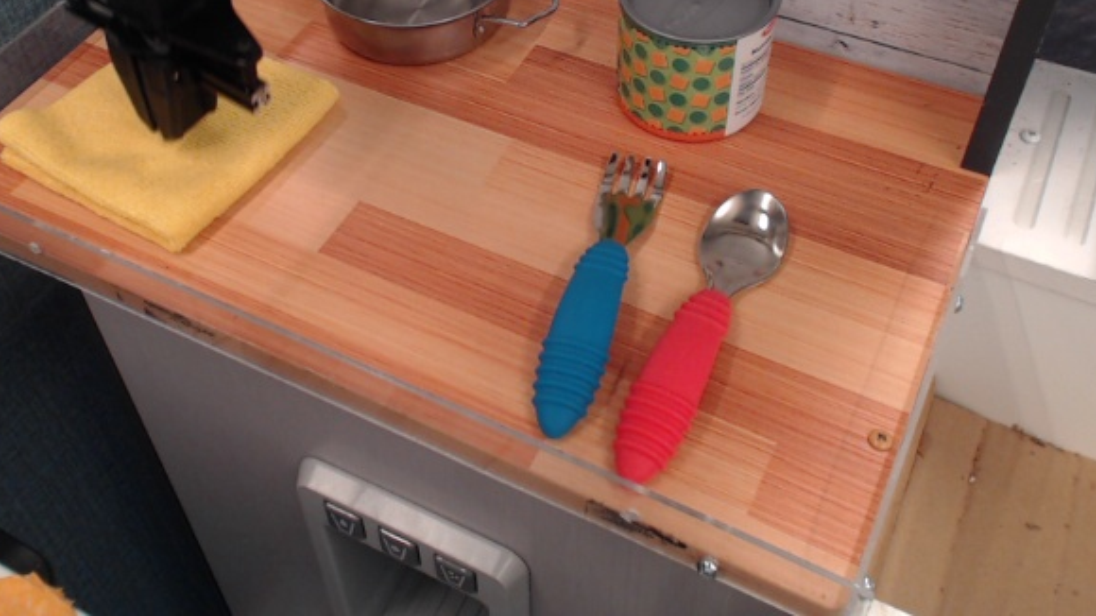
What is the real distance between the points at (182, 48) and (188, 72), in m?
0.011
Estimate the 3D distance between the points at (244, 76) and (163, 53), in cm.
3.4
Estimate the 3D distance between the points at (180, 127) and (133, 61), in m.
0.033
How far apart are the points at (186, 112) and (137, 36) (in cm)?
3.5
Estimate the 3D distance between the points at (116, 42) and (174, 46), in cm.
2.7
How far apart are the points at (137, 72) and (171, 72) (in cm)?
3.1
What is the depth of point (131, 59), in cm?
45.8
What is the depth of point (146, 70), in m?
0.470
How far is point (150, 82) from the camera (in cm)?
47.6
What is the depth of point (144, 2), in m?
0.424
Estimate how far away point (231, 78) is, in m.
0.440
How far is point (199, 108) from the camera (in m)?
0.483
